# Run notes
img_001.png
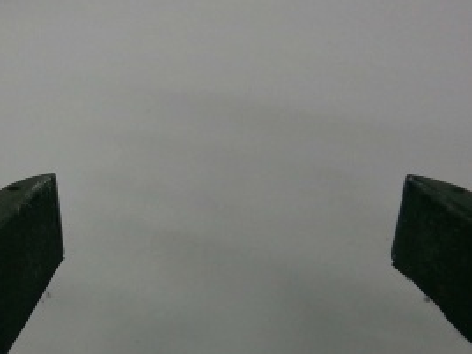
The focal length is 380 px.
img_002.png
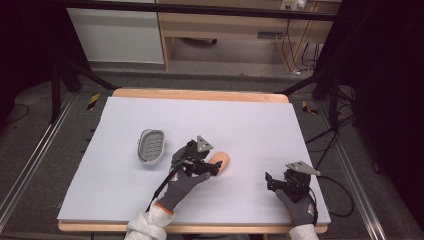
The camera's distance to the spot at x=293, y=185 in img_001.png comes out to 148 millimetres.
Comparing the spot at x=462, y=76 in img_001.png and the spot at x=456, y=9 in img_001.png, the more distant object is the spot at x=456, y=9 in img_001.png.
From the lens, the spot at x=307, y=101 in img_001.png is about 172 millimetres away.
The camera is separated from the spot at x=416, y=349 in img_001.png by 121 millimetres.
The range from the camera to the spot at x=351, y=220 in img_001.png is 142 millimetres.
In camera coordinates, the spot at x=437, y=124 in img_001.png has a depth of 170 millimetres.
